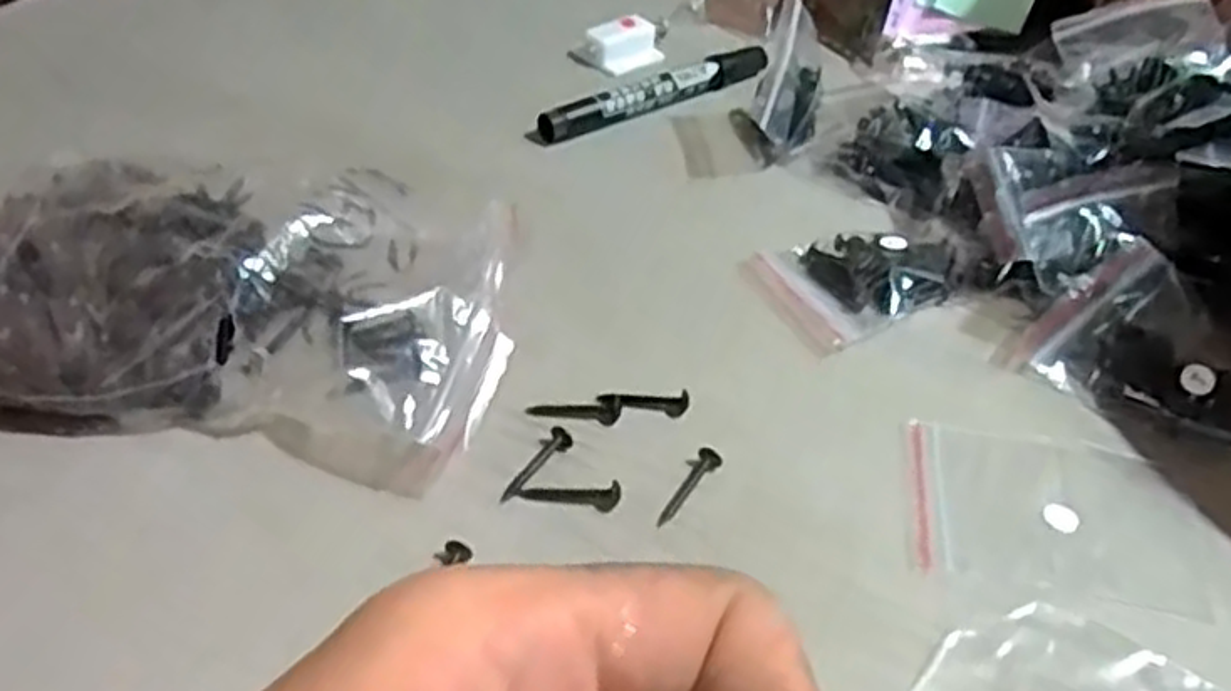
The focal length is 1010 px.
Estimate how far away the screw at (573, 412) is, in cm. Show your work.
Opposite edges: (526, 414), (622, 410)
Real size across the line of sight ≈ 3.1 cm
Size in the image = sqrt((622 - 526)^2 + (414 - 410)^2) = 96 px
Depth = focal length * real size / size in the image = 1010 * 3.1 / 96 = 32.6 cm
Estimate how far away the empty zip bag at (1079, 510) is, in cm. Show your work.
Opposite edges: (914, 510), (1207, 553)
Real size across the line of sight ≈ 9.2 cm
Size in the image = sqrt((1207 - 914)^2 + (553 - 510)^2) = 296 px
Depth = focal length * real size / size in the image = 1010 * 9.2 / 296 = 31.4 cm
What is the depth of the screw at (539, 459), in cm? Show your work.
Opposite edges: (500, 501), (569, 432)
Real size across the line of sight ≈ 3.0 cm
Size in the image = sqrt((569 - 500)^2 + (501 - 432)^2) = 98 px
Depth = focal length * real size / size in the image = 1010 * 3.0 / 98 = 30.9 cm
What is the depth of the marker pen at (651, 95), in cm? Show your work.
Opposite edges: (534, 132), (766, 55)
Real size across the line of sight ≈ 11.5 cm
Size in the image = sqrt((766 - 534)^2 + (132 - 55)^2) = 244 px
Depth = focal length * real size / size in the image = 1010 * 11.5 / 244 = 47.6 cm
